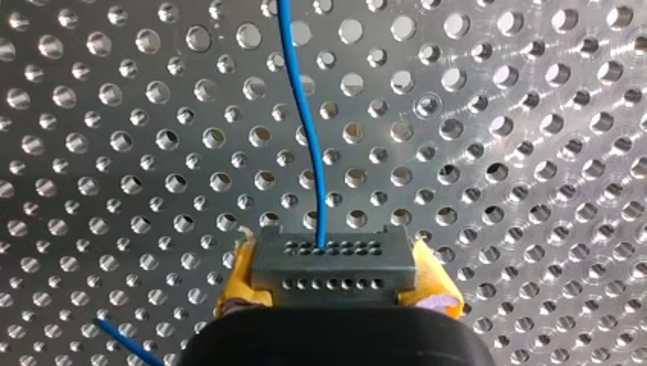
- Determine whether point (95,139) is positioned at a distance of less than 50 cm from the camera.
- Yep.
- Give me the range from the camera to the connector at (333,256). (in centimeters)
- 12.6 cm.
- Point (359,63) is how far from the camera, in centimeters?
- 18.3 cm.
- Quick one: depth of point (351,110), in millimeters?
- 190 mm.
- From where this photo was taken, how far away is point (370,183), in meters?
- 0.203 m.
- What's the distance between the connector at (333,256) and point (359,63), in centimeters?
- 9.1 cm.
